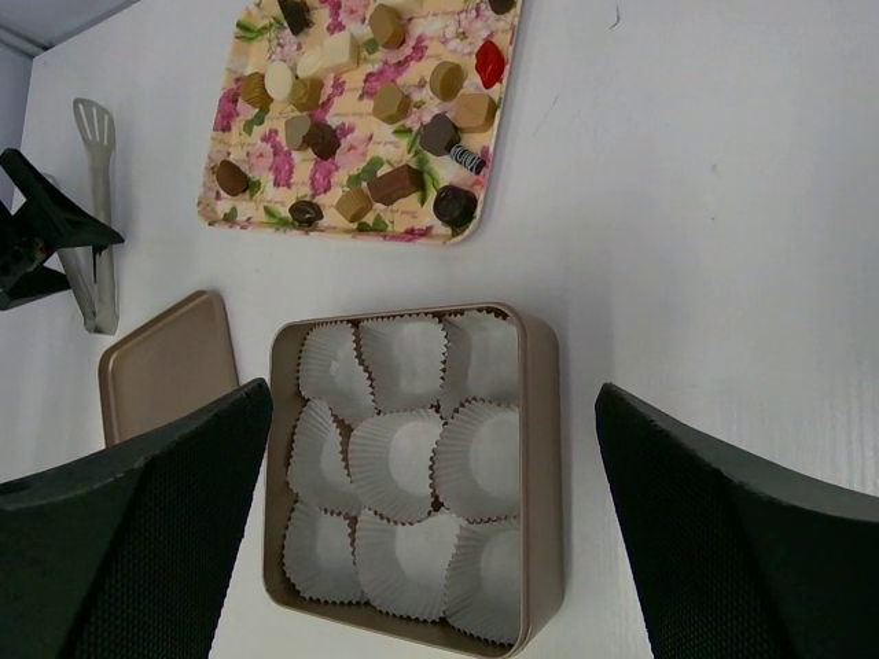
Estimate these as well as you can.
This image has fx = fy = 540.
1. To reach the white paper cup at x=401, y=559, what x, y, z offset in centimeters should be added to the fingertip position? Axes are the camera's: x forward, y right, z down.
(20.3, -2.4, 13.4)
